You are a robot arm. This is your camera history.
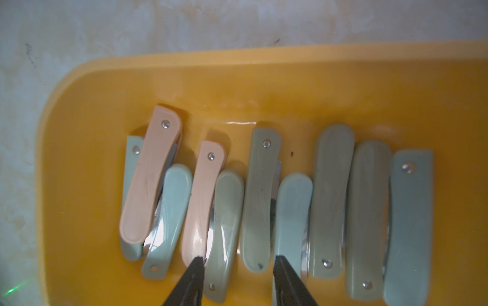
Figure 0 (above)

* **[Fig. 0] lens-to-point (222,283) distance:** 12.8 cm
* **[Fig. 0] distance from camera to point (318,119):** 11.5 cm
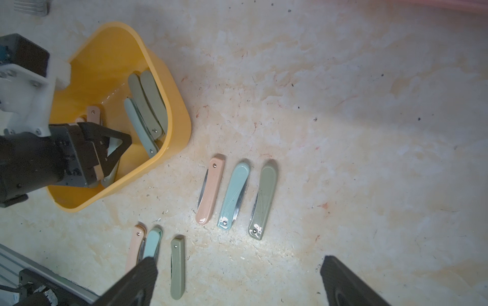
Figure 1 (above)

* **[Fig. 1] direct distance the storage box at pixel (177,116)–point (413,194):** 28.6 cm
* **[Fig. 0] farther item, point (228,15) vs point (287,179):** Point (228,15)
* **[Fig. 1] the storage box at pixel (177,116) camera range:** 20.5 cm
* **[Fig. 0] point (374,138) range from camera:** 10.9 cm
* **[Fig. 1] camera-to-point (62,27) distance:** 30.4 cm
